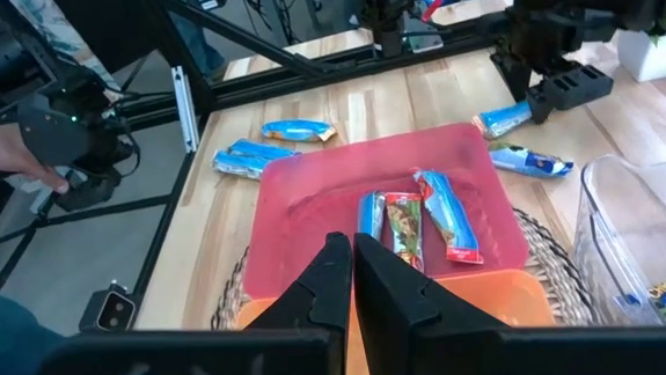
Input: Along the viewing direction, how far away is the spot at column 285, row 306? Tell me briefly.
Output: It's about 0.064 m away.
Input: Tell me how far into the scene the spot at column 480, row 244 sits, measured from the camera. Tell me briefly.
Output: Roughly 0.394 m.
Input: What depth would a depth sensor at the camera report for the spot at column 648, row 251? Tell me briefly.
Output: Estimated at 0.354 m.
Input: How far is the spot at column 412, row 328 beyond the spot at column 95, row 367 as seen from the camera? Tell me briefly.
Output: By about 0.028 m.
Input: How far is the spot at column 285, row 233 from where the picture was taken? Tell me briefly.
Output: That's 0.471 m.
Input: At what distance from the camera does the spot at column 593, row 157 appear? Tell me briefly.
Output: Roughly 0.438 m from the viewpoint.
